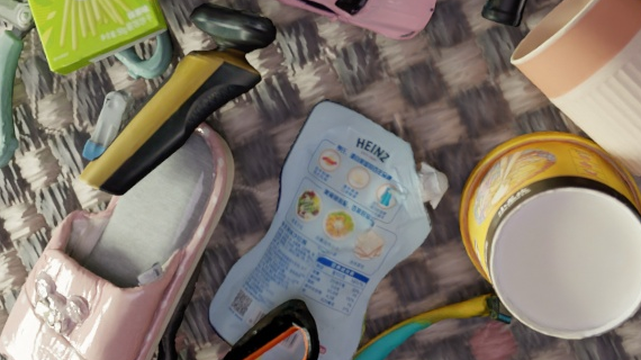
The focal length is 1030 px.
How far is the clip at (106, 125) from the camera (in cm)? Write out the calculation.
Edges: (122, 90), (91, 160)
Physical span across the line of sight ≈ 5.6 cm
Span in the image = √((122 - 91)² + (160 - 90)²) = 77 px
Distance from the camera = focal length · physical span / span in the image = 1030 · 5.6 / 77 = 74.9 cm
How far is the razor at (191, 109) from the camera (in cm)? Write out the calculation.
Edges: (249, 13), (123, 195)
Physical span across the line of sight ≈ 15.1 cm
Span in the image = √((249 - 123)² + (195 - 13)²) = 221 px
Distance from the camera = focal length · physical span / span in the image = 1030 · 15.1 / 221 = 70.4 cm
